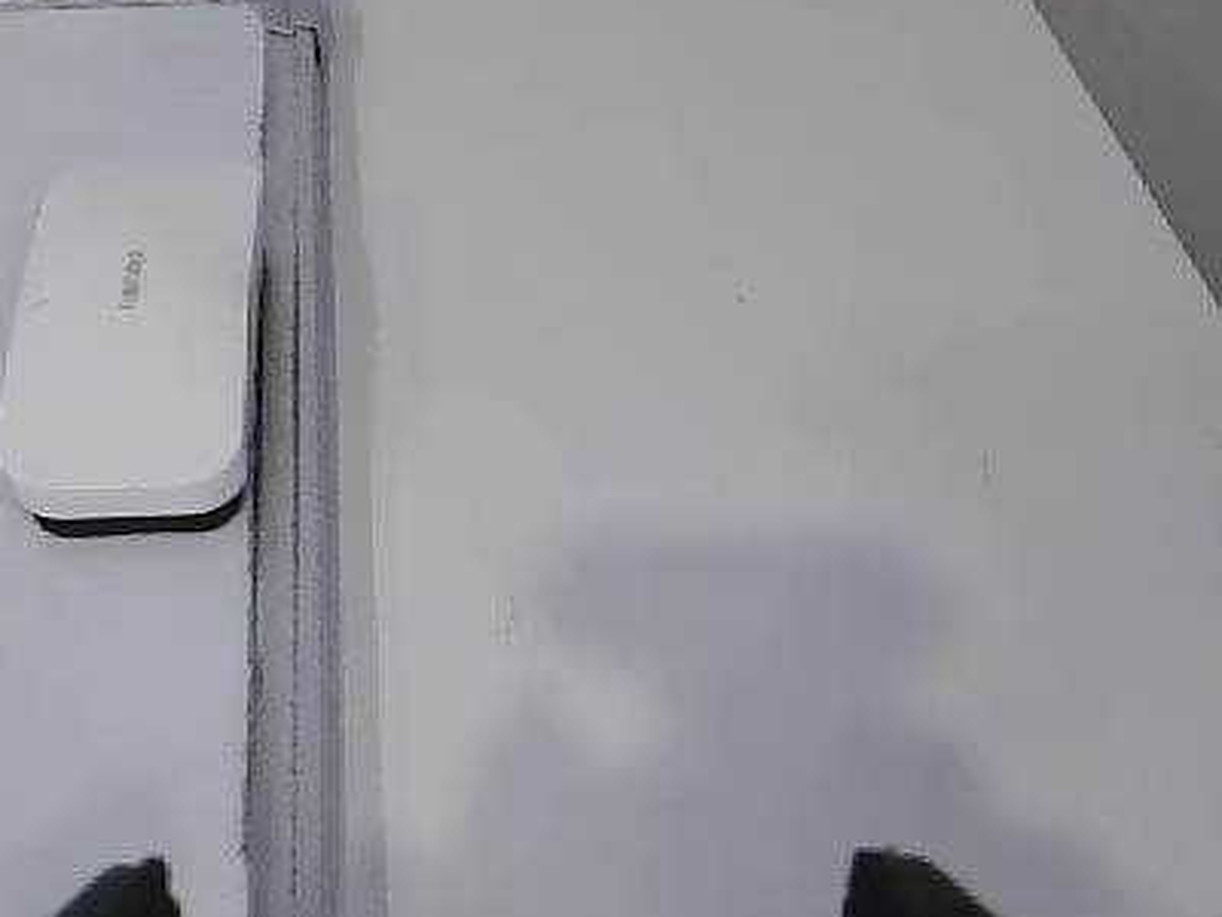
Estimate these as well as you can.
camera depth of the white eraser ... 381 millimeters.
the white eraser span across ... 62 millimeters.
